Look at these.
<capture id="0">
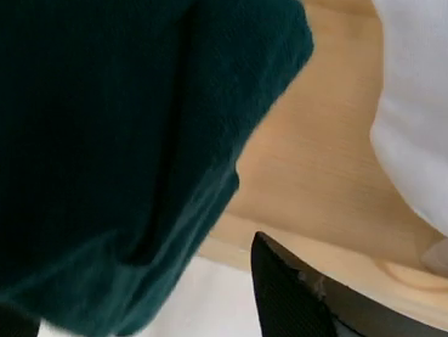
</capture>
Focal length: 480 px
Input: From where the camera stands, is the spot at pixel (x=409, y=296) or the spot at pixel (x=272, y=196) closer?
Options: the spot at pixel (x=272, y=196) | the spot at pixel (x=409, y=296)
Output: the spot at pixel (x=409, y=296)
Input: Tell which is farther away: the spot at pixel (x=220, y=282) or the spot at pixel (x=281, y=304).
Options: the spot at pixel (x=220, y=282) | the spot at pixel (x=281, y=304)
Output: the spot at pixel (x=220, y=282)
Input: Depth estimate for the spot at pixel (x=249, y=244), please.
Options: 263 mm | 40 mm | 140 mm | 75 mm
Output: 263 mm
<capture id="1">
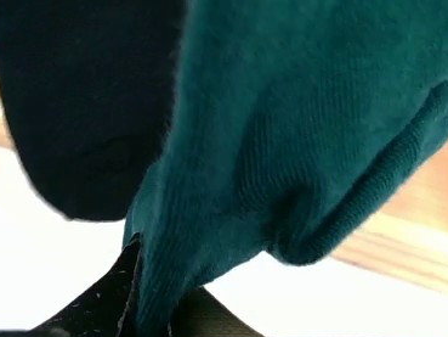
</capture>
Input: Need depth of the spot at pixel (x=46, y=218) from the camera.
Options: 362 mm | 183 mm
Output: 362 mm
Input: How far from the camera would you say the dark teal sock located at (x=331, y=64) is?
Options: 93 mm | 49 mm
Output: 93 mm
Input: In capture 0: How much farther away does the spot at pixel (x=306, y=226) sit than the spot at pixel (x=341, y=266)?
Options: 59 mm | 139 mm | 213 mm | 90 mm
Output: 59 mm
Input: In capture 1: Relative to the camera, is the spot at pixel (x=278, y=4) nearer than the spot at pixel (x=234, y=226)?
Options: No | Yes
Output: Yes
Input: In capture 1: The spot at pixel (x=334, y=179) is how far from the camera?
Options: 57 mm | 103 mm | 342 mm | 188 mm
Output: 103 mm
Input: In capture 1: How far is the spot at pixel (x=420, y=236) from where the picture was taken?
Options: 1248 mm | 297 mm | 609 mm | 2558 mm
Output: 297 mm
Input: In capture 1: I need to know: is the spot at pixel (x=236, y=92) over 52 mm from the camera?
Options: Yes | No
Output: Yes
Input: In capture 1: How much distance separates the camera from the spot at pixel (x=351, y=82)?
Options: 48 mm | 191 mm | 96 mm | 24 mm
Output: 96 mm
